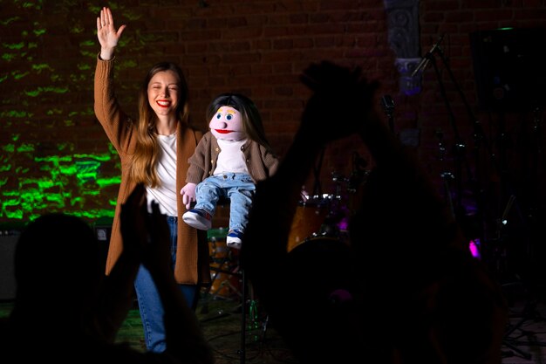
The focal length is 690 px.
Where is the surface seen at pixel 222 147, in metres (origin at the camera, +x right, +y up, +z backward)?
(-0.25, 0.17, -3.49)

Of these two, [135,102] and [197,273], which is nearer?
[197,273]

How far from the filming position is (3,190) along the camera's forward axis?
6.62 metres

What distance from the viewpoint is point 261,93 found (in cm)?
628

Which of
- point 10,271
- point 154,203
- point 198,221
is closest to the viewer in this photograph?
point 154,203

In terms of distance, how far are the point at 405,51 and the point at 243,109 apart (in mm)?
2937

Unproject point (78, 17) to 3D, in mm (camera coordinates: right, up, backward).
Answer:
(-1820, 1539, -6445)

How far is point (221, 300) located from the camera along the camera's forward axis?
6.00m

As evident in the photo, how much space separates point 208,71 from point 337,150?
139cm

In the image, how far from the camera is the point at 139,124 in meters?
3.32

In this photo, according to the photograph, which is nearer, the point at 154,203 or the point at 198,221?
the point at 154,203

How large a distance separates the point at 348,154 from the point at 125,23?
7.81 ft

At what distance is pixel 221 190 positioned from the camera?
341 centimetres

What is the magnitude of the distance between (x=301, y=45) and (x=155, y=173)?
328cm

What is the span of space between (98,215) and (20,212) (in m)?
0.77

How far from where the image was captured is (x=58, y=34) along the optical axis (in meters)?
6.48

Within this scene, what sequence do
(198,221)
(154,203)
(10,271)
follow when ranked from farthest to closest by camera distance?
(10,271) → (198,221) → (154,203)

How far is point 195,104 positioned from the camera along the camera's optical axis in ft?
21.0

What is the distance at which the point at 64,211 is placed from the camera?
6.61m

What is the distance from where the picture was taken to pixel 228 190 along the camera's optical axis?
3428 mm

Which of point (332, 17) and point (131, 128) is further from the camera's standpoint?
point (332, 17)

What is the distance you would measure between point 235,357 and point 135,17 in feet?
11.5

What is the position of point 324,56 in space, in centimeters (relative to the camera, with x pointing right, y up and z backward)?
(45, 112, -615)
